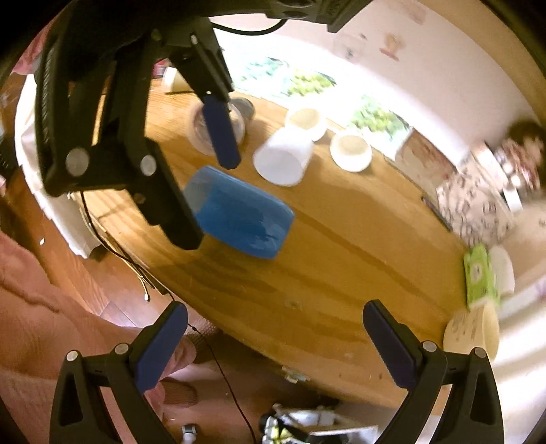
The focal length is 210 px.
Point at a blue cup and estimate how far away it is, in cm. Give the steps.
Position in the image: (238, 212)
Opposite edges: (220, 241), (250, 184)
Size in pixels = √((250 - 220)² + (241 - 184)²) = 64 px
Actual size ≈ 5.7 cm
Distance = focal length × actual size / size in pixels = 210 × 5.7 / 64 = 18.7 cm
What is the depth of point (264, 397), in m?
0.71
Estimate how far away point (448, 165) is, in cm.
39.2
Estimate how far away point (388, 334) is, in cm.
7.8
